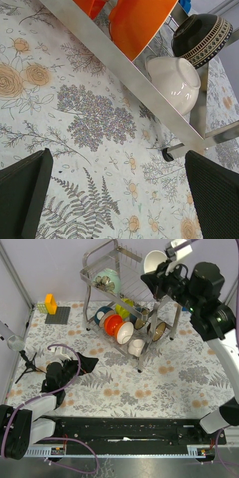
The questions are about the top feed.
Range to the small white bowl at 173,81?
about 315 millimetres
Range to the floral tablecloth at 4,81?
about 237 millimetres
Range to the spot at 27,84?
about 254 millimetres
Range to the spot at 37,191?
about 122 millimetres
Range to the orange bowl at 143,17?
about 258 millimetres
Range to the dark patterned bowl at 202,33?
about 380 millimetres
